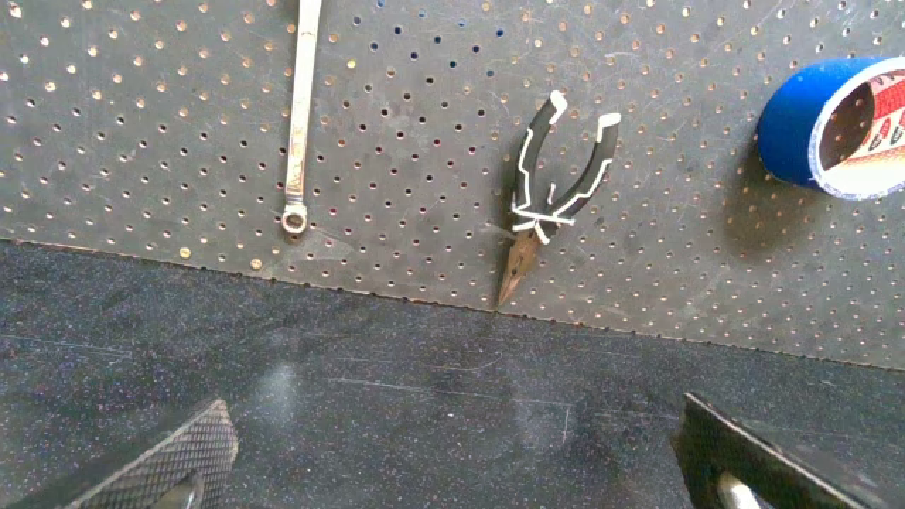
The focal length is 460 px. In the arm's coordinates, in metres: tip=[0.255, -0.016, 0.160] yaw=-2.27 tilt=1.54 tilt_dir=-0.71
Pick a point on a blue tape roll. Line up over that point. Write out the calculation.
Blue tape roll: pixel (802, 105)
Where the gripper would land: below the picture
Offset right in the picture: about 0.214 m
Offset up in the picture: about 0.263 m
Picture right, in the arm's axes = (cos(yaw), sin(yaw)) = (cos(-2.27), sin(-2.27)) = (-0.644, -0.765)
Picture up, in the arm's axes = (-sin(yaw), cos(yaw)) = (0.765, -0.644)
Move = offset right * picture right + offset up * picture up = 0.214 * (-0.644, -0.765) + 0.263 * (0.765, -0.644) = (0.063, -0.333) m
New position = tip + move = (0.255, -0.016) + (0.063, -0.333) = (0.318, -0.349) m
Length of the move = sqrt(0.063^2 + (-0.333)^2) = 0.339 m
Lined up to begin with (within 0.02 m)? 0.339 >= 0.02, so no
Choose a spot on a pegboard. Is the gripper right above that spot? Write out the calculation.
Pegboard: pixel (714, 255)
Where the gripper would land: below the picture
Offset right in the picture: about 0.227 m
Offset up in the picture: about 0.278 m
Picture right, in the arm's axes = (cos(yaw), sin(yaw)) = (cos(-2.27), sin(-2.27)) = (-0.644, -0.765)
Picture up, in the arm's axes = (-sin(yaw), cos(yaw)) = (0.765, -0.644)
Move = offset right * picture right + offset up * picture up = 0.227 * (-0.644, -0.765) + 0.278 * (0.765, -0.644) = (0.066, -0.353) m
New position = tip + move = (0.255, -0.016) + (0.066, -0.353) = (0.321, -0.369) m
Length of the move = sqrt(0.066^2 + (-0.353)^2) = 0.359 m
Lined up (within 0.02 m)? 0.359 >= 0.02, so no
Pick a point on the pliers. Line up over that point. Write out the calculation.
Pliers: pixel (542, 212)
Where the gripper would land: below the picture
Offset right in the picture: about 0.073 m
Offset up in the picture: about 0.260 m
Picture right, in the arm's axes = (cos(yaw), sin(yaw)) = (cos(-2.27), sin(-2.27)) = (-0.644, -0.765)
Picture up, in the arm's axes = (-sin(yaw), cos(yaw)) = (0.765, -0.644)
Move = offset right * picture right + offset up * picture up = 0.073 * (-0.644, -0.765) + 0.260 * (0.765, -0.644) = (0.152, -0.223) m
New position = tip + move = (0.255, -0.016) + (0.152, -0.223) = (0.407, -0.239) m
Length of the move = sqrt(0.152^2 + (-0.223)^2) = 0.270 m
Lined up to begin with (within 0.02 m)? 0.270 >= 0.02, so no
